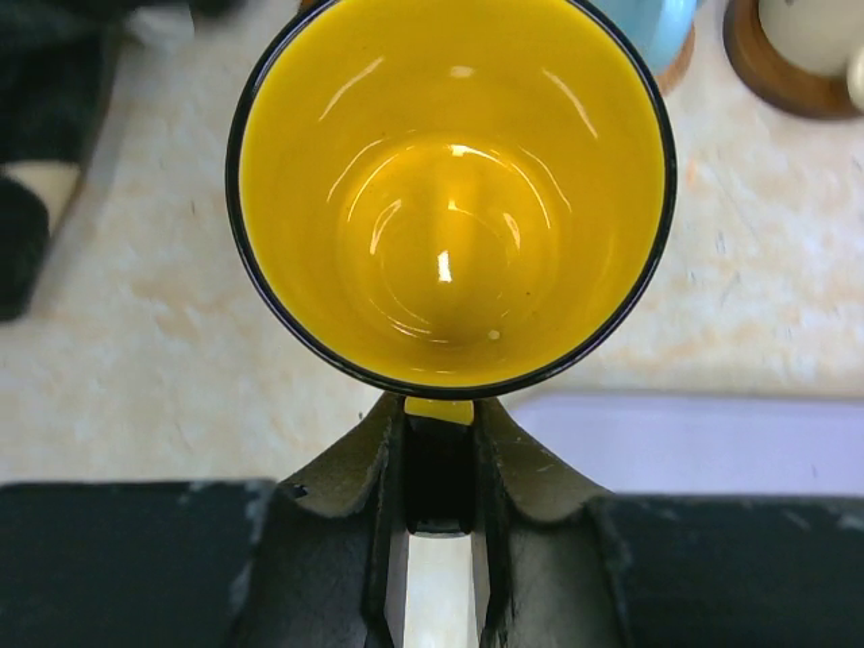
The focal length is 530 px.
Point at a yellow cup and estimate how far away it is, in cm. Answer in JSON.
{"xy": [451, 174], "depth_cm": 15.6}
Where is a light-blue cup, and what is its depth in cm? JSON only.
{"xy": [655, 26], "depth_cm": 20.2}
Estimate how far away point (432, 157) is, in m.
0.155
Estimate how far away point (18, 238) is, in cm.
24.1
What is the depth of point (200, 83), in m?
0.305
